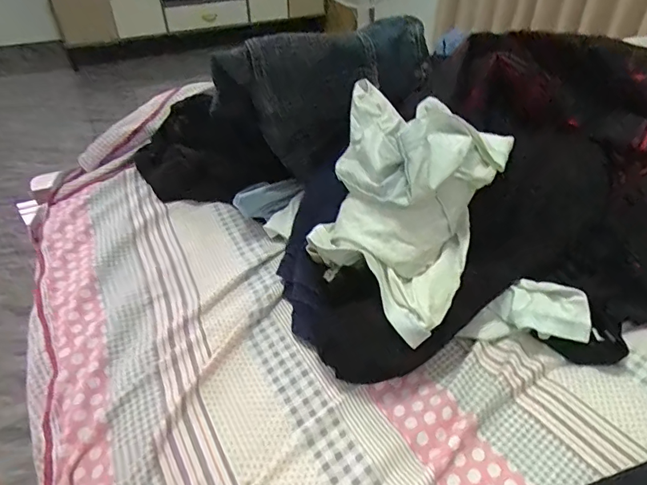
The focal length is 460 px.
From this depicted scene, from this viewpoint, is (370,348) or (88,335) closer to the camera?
(370,348)

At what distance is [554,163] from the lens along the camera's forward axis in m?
0.561

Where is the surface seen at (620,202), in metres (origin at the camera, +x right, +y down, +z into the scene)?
(0.350, -0.047, 0.518)

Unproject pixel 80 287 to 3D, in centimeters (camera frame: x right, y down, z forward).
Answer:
(-27.1, 5.0, 52.9)

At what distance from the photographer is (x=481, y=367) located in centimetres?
42.2

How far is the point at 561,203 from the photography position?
530 millimetres

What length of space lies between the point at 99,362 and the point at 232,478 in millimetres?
184

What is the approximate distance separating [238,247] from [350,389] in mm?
250

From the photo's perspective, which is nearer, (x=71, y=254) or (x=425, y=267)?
(x=425, y=267)

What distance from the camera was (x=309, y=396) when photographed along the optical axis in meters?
0.411

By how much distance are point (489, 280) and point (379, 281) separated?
120mm

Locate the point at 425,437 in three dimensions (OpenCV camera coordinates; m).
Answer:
(0.085, 0.161, 0.372)

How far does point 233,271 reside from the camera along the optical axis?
1.787ft

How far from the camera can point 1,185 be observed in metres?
1.729

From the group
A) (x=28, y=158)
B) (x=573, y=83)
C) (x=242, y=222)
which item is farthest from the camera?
(x=28, y=158)

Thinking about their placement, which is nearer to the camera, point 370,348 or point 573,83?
point 370,348

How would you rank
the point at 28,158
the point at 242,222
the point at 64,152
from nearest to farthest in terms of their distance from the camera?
the point at 242,222 → the point at 28,158 → the point at 64,152

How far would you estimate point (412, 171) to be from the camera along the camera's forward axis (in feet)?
1.315

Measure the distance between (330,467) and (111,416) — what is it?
196 mm

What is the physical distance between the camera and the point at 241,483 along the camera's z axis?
35.7cm

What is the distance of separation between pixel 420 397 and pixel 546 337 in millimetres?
141

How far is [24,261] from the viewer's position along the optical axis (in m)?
1.390

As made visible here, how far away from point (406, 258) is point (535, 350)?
160mm
